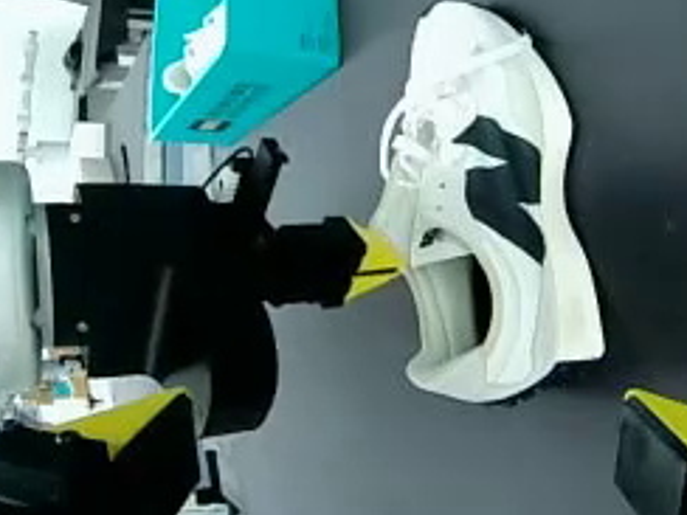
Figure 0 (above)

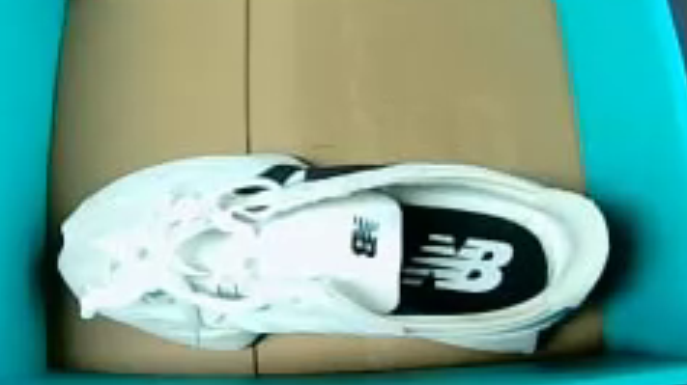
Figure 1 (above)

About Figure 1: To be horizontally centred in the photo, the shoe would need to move right.
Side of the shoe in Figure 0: right.
